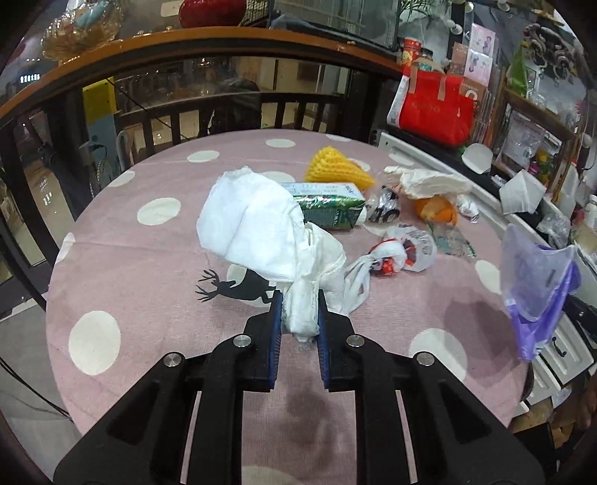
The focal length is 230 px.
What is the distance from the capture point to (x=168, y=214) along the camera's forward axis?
27.6 centimetres

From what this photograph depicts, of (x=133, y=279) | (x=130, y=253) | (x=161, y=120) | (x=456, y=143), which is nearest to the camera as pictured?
(x=133, y=279)

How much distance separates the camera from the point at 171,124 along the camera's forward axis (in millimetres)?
840

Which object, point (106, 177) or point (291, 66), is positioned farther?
point (291, 66)

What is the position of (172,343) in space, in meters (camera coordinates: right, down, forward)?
(-0.103, 0.084, 0.153)

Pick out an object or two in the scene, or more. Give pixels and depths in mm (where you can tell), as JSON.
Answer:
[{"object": "pink polka-dot table", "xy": [149, 269], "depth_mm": 205}, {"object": "bag", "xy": [537, 280]}, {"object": "green-and-white carton", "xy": [328, 209], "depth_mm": 252}]

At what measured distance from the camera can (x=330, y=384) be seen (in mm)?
61

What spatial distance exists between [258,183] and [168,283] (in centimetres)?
14.3

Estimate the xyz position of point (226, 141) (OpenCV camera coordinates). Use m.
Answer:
(-0.179, -0.242, 0.504)

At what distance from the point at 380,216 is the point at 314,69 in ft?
4.13

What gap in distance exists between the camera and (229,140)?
1.676 feet

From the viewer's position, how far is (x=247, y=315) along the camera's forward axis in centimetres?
18.5

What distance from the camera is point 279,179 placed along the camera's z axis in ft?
1.21

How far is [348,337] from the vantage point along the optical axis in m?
0.08

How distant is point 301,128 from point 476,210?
1167mm

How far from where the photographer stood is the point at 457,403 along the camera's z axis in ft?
0.14

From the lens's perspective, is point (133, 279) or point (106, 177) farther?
point (106, 177)

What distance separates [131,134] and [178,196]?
84.1cm
